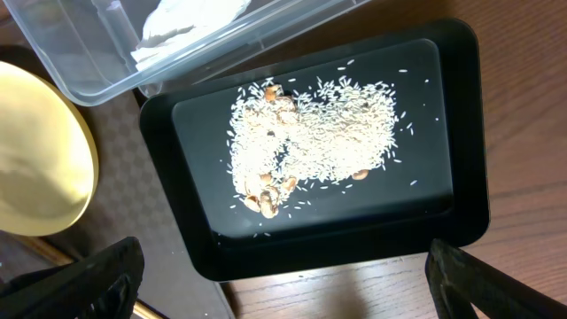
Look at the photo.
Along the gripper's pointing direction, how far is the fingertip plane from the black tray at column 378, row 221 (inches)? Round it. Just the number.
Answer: 7
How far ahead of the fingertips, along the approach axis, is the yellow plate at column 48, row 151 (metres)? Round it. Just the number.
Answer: 0.21
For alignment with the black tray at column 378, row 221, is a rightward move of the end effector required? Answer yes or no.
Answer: Yes
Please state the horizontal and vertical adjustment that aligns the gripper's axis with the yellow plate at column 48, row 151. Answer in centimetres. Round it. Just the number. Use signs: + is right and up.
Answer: [-25, -5]
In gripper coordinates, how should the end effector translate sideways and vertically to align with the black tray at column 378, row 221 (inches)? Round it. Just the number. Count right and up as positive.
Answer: [4, -4]
